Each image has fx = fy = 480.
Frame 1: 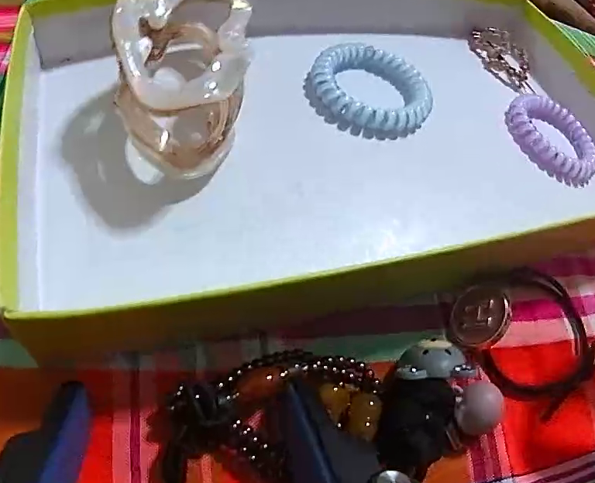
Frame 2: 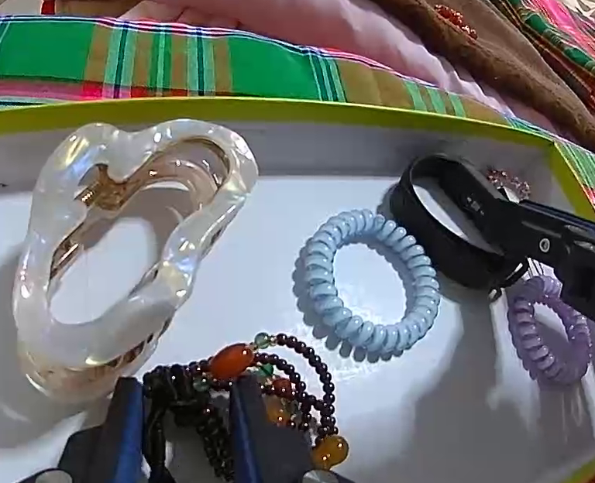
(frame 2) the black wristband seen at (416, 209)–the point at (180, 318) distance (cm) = 10.0
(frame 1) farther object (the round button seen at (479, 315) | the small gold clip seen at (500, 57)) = small gold clip
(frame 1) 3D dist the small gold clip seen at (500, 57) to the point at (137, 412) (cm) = 25.7
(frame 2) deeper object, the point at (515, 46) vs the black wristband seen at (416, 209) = point at (515, 46)
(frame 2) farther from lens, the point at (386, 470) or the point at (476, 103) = point at (476, 103)
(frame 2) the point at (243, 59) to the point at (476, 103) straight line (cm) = 15.2
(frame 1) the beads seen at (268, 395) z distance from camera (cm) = 11.9
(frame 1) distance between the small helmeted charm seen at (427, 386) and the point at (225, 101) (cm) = 9.7
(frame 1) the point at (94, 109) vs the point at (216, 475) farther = point at (94, 109)
